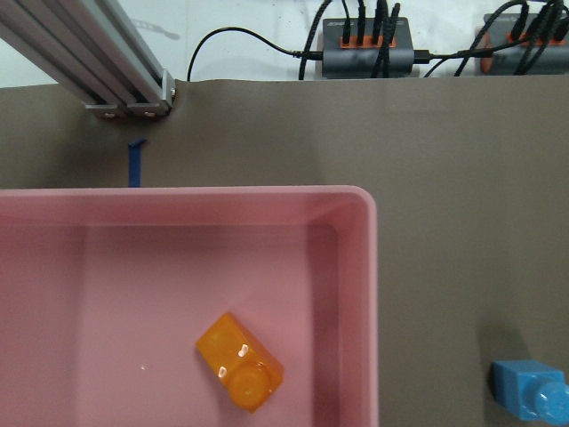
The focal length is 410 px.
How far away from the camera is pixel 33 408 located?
318mm

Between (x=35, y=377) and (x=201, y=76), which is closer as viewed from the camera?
(x=35, y=377)

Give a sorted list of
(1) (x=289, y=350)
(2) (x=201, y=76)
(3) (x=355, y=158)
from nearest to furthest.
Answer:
(1) (x=289, y=350) → (3) (x=355, y=158) → (2) (x=201, y=76)

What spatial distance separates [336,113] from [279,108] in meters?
0.05

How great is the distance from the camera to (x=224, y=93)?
0.35 meters

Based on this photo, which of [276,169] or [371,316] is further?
[276,169]

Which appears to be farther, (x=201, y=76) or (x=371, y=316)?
(x=201, y=76)

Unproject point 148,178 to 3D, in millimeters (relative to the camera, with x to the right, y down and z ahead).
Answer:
(-114, -28, 343)

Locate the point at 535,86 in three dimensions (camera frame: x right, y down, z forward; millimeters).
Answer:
(209, -105, 343)

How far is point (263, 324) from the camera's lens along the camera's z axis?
0.32 m

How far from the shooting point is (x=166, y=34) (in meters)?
0.47

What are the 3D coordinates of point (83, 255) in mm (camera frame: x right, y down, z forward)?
(-165, 35, 334)

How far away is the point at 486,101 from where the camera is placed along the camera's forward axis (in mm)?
343

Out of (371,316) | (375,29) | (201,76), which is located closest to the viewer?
(371,316)

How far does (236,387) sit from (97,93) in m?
0.24

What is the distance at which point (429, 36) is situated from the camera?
462 millimetres

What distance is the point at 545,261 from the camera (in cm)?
32.3

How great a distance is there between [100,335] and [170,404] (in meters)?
0.08

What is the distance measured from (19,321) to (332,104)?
31.0 centimetres

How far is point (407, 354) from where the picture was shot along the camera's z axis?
31.7 cm

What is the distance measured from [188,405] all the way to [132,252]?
127 mm

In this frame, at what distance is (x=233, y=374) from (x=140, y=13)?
0.42 m

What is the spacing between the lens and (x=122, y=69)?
272mm
